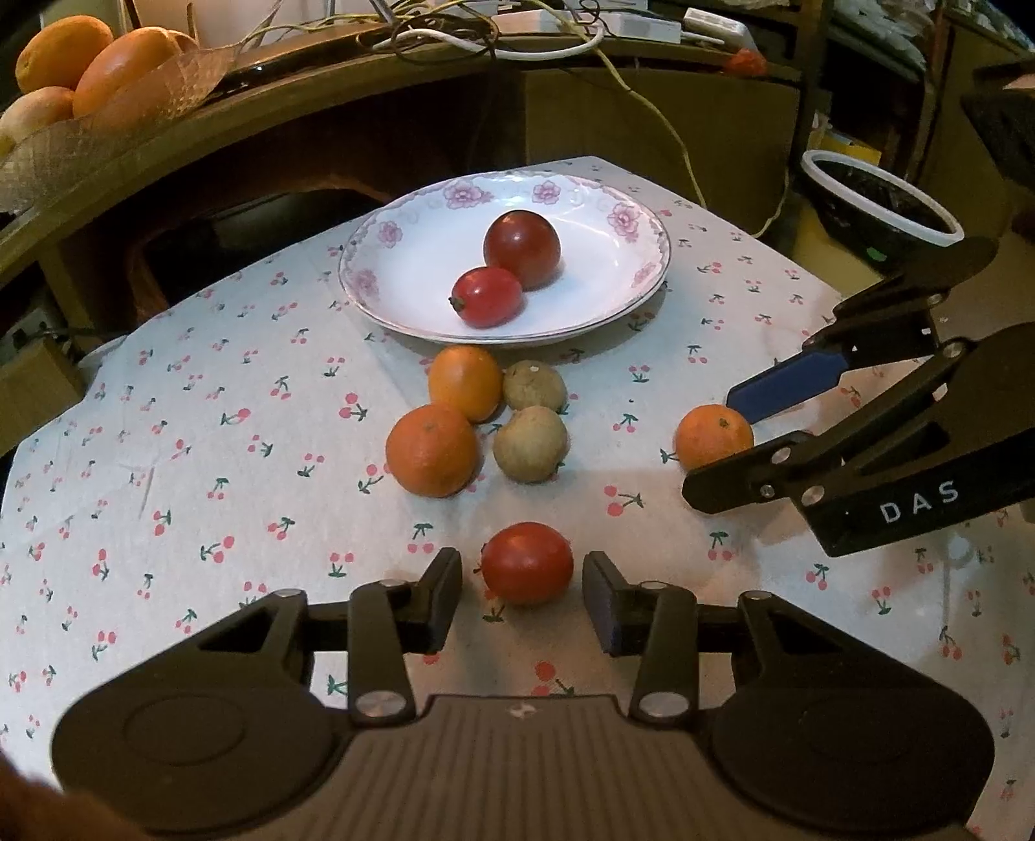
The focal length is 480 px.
In this photo, which way must the red fruit @ [527, 563] travel vertically to reach the flowered plate @ [400, 258]: up or down?
Answer: Up
If the robot picked up the red fruit @ [527, 563] and set it down at the flowered plate @ [400, 258], would the object move farther from the camera or closer to the camera?
Answer: Farther
With an aperture of 4.5 centimetres, is the gripper wide enough for the red fruit @ [527, 563]?
Answer: Yes
